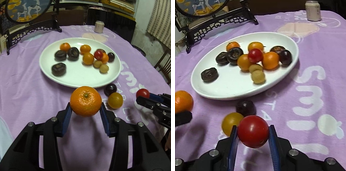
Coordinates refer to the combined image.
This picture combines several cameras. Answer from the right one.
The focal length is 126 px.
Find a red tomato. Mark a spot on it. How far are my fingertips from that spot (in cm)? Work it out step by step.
Where the fingertips would meet: at (255, 131), depth ≈ 12.9 cm
Red tomato: at (253, 131), depth ≈ 10.5 cm
Ahead = object depth − fingertip depth = 10.5 − 12.9 = -2.4 cm
Right of the fingertips ≈ -0.2 cm
Down from the fingertips ≈ -0.7 cm
Total distance = √(ahead² + right² + down²) = √((-2.4)² + (-0.2)² + (-0.7)²) = 2.5 cm
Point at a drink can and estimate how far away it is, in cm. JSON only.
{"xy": [312, 10], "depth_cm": 37.9}
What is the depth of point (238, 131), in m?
0.11
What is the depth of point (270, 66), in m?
0.24
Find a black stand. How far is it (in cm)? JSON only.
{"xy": [207, 5], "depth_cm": 46.1}
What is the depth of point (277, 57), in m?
0.23
